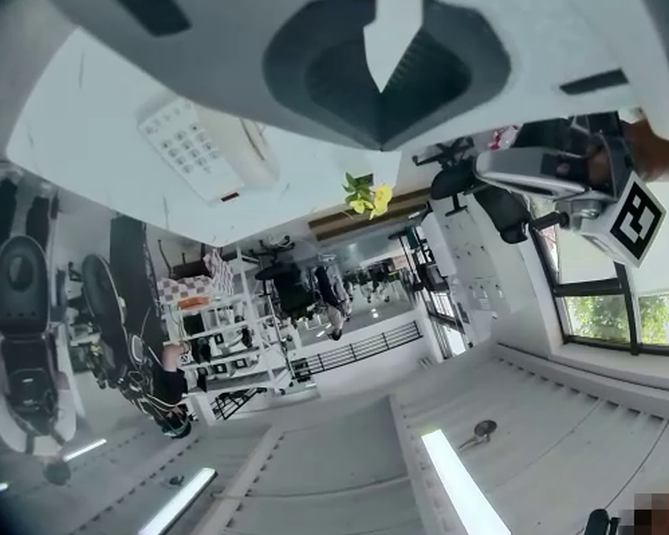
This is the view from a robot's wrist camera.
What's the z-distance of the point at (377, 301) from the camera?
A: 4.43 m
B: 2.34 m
A

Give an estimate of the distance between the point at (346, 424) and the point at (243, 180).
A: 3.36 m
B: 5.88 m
A

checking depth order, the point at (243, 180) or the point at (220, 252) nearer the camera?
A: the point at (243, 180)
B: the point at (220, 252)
A

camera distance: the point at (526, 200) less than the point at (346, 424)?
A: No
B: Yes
B

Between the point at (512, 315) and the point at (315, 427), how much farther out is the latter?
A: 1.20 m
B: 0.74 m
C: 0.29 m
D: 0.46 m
B

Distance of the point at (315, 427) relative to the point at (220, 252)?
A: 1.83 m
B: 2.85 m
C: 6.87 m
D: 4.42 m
B

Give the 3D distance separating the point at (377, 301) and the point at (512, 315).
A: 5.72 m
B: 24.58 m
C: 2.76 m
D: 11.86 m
C

